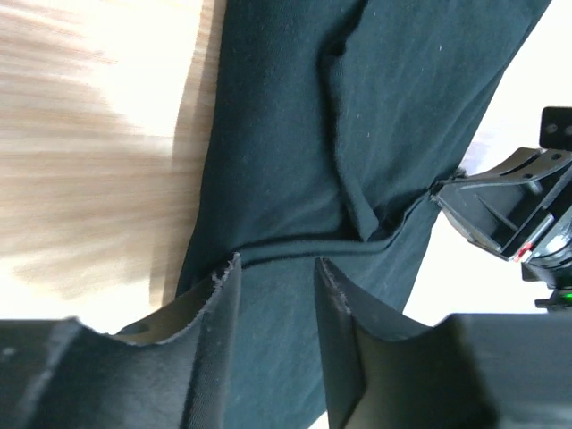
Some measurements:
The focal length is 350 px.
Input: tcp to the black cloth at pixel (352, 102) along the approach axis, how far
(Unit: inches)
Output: 2.2 in from the fingertips.
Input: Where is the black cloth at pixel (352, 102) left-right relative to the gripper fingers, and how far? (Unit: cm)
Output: It comes to 3.3 cm to the right.
